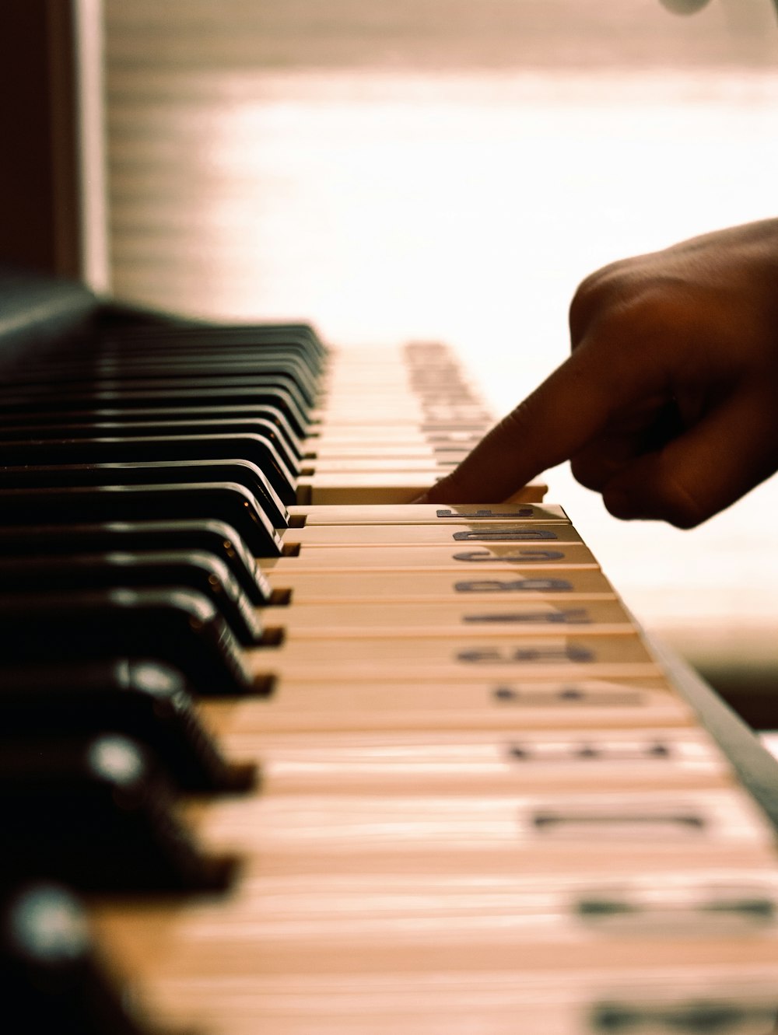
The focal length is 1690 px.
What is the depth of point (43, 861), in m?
0.262
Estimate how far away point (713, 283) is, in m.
0.424
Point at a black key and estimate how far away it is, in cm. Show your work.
Position in the image: (166, 368)
Edge pixels: (10, 372), (309, 372)
Size in the image = 309 - 10 = 299 px
True size ≈ 9.0 cm
Distance = focal length * true size / size in the image = 1690 * 9.0 / 299 = 50.9 cm
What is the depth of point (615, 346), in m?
0.416
